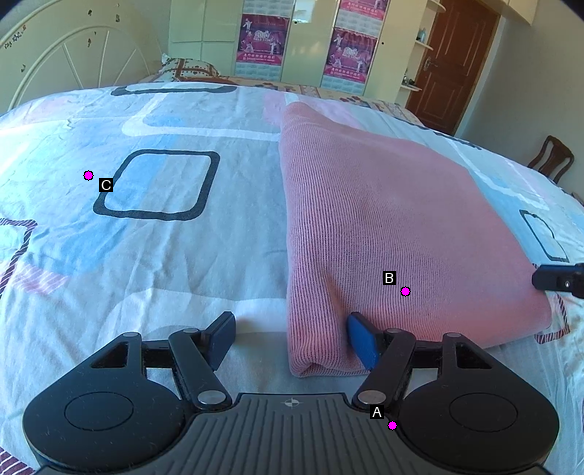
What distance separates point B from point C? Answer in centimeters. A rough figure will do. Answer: 31 centimetres
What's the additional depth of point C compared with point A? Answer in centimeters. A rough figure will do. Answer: 17 centimetres
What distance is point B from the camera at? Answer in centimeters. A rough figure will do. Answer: 16 centimetres
